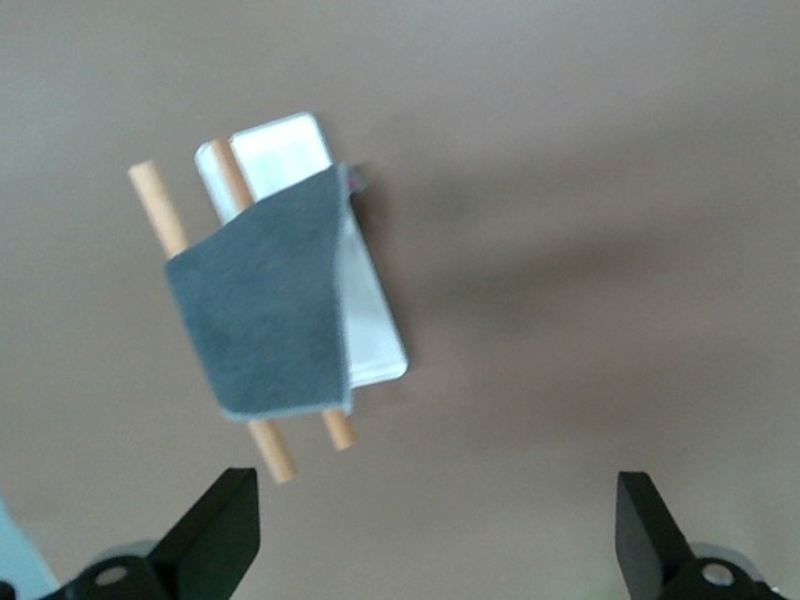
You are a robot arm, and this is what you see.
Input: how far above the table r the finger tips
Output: roughly 0.344 m
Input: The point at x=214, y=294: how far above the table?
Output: roughly 0.133 m
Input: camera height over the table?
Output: roughly 0.477 m
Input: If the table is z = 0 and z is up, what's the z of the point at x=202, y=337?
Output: roughly 0.140 m
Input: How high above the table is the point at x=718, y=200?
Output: roughly 0.000 m
